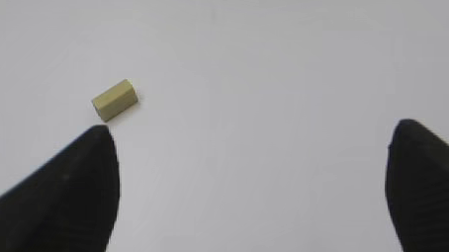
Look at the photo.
> Does the eraser appear on the left or right relative to the tool tip?
Left
> Is the eraser beyond where the jaws end up after a 120 millimetres advance along their pointing direction?
Yes
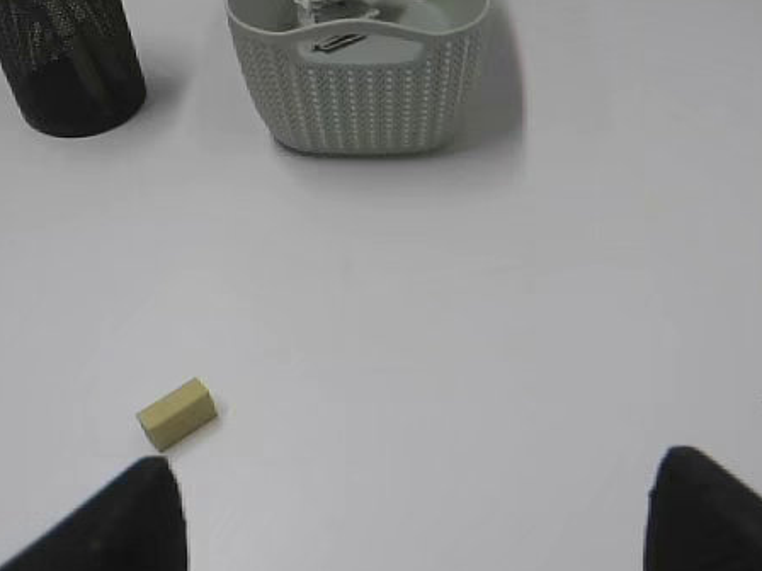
> Does the pen holder at (55, 45) appear on the left or right relative to the tool tip?
Left
> Is the pen holder at (55, 45) beyond where the jaws end up after a 900 millimetres advance along their pointing direction?
No
